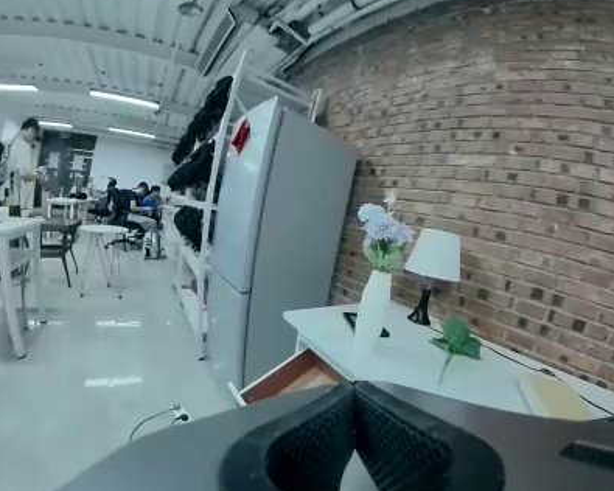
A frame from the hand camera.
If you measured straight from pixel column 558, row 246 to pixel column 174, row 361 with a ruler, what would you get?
About 207.6 cm.
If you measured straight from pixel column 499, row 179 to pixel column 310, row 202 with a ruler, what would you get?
About 83.9 cm.
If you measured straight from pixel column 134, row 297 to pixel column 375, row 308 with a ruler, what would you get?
About 251.9 cm.
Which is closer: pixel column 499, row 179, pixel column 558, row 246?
Pixel column 558, row 246.
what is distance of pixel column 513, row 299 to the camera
About 63.9 cm.
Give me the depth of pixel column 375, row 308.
About 52.6 cm.
